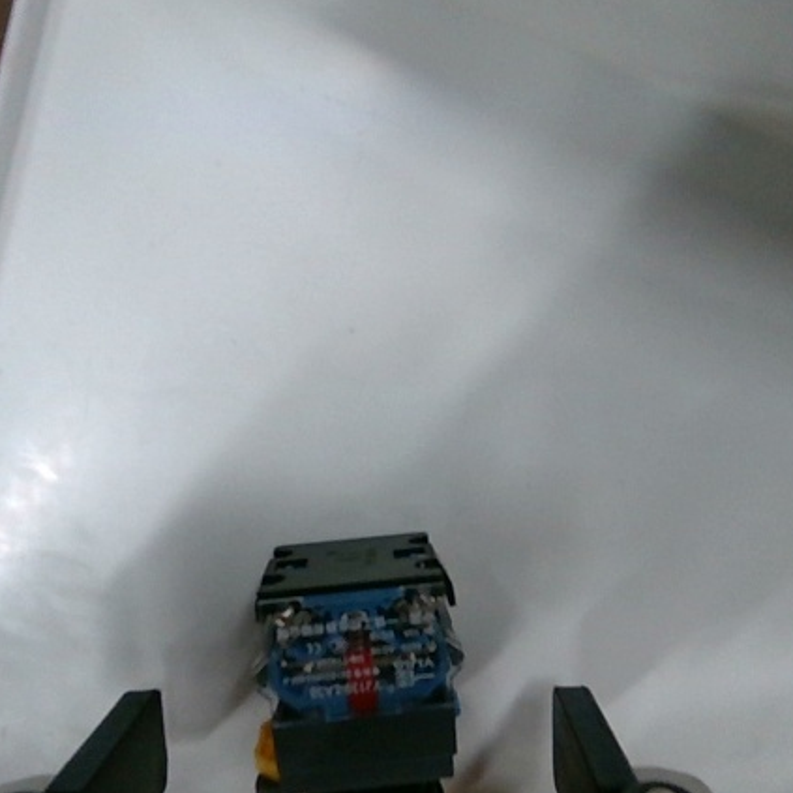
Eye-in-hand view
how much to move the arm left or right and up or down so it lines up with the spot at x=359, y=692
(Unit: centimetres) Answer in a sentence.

Shift it 0.1 centimetres right and 1.3 centimetres up.

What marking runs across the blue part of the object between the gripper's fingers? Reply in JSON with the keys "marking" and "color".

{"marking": "stripe", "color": "red"}

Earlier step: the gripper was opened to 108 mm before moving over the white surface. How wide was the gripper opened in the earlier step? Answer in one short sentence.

The gripper was opened to 108 mm.

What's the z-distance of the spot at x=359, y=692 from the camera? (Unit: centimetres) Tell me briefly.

Roughly 14.1 centimetres.

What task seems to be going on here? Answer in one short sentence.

A gripper seems to be getting ready to pick up a small electrical component from a white surface.

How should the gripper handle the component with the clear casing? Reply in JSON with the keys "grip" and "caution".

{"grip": "close both fingers evenly on its opposite sides", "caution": "use gentle force so the clear casing doesn't crack"}

